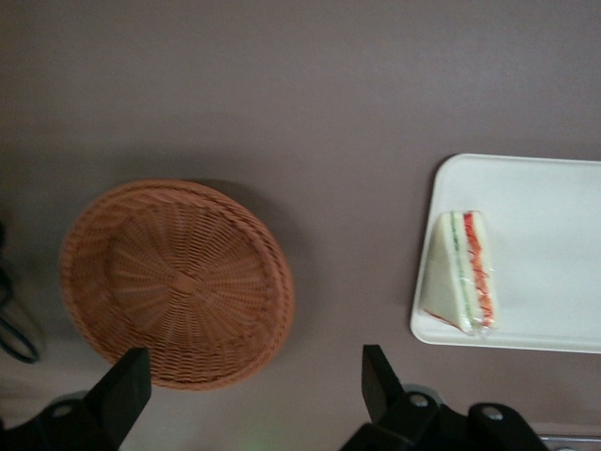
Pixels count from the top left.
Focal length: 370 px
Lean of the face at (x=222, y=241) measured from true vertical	84 deg
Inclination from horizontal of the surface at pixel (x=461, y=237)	55 deg
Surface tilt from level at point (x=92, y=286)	57 deg
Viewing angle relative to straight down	18 deg
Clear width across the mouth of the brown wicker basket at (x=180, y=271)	272 millimeters
